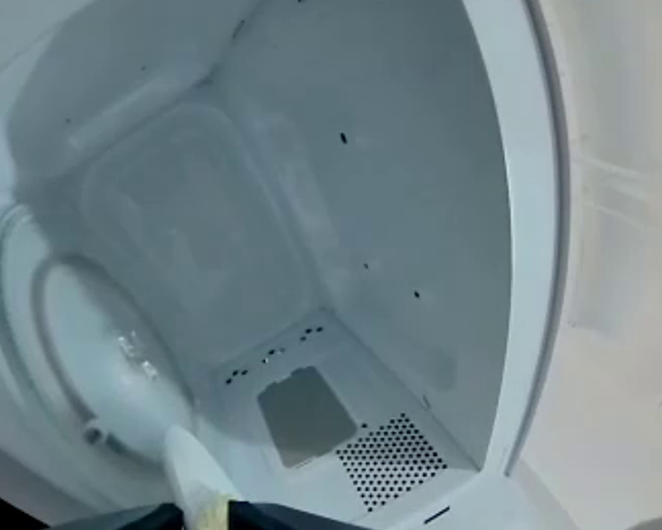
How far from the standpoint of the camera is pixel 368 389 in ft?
0.90

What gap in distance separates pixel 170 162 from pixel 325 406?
10.64 inches

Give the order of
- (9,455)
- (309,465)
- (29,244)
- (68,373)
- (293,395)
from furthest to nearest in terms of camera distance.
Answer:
(293,395)
(309,465)
(29,244)
(68,373)
(9,455)

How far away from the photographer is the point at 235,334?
34.6cm

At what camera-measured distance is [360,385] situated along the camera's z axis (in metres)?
0.28

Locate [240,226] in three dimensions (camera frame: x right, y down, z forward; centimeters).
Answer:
(-9.0, -4.3, 31.9)

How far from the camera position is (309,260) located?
35.6cm

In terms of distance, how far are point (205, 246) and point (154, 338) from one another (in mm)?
112

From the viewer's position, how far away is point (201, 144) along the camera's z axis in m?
0.28

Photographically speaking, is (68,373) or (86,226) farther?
(86,226)

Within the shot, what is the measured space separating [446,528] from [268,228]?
31.5 centimetres

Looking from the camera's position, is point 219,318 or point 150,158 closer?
point 150,158

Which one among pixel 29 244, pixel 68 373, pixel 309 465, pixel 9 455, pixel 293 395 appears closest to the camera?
pixel 9 455

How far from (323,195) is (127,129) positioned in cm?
18.1

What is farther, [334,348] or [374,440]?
[334,348]

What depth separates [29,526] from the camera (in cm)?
5.7

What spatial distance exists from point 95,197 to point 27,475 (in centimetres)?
25.4

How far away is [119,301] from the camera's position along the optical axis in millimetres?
208

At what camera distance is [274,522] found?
0.07m

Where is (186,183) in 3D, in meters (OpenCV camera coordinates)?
(-0.131, -0.085, 0.282)

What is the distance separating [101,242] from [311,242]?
0.21m

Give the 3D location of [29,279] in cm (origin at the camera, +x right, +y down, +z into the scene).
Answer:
(-14.3, -0.3, 10.6)

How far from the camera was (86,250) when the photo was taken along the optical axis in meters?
0.20
